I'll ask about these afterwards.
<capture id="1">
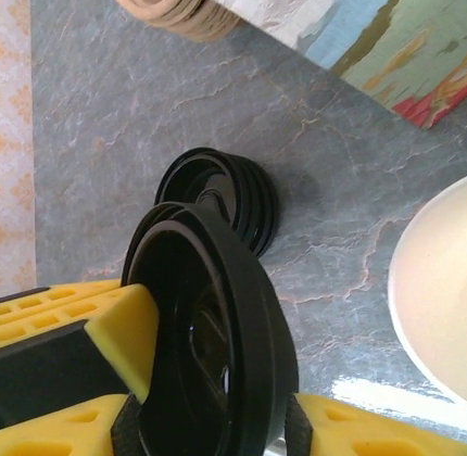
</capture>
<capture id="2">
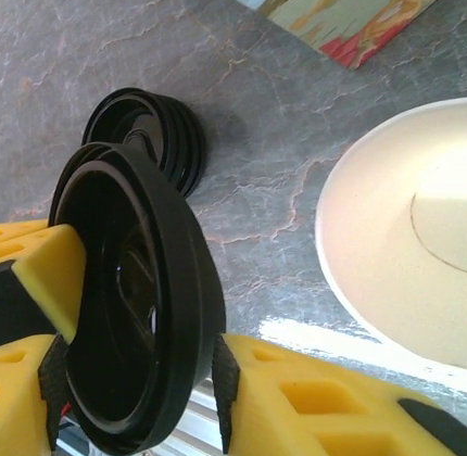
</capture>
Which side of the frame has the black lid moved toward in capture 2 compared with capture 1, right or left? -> left
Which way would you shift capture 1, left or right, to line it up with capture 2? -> left
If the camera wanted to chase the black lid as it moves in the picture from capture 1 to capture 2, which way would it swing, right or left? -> left
